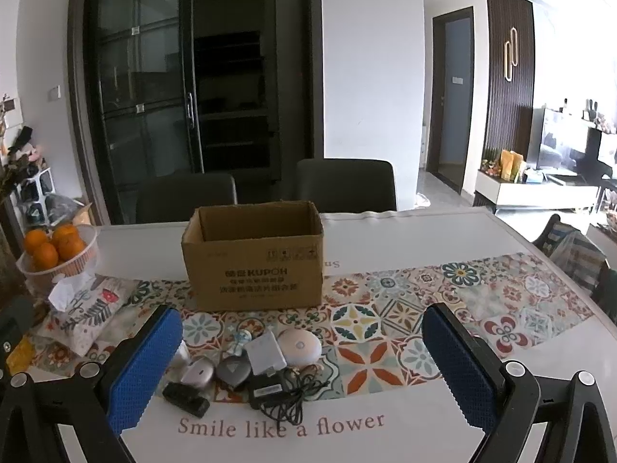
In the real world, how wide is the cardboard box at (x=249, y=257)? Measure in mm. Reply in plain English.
Maybe 225 millimeters.
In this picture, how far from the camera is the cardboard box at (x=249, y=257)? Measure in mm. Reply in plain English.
The camera is 464 millimeters from the cardboard box at (x=249, y=257).
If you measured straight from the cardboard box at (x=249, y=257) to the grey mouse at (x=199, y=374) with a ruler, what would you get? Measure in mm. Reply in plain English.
About 199 millimeters apart.
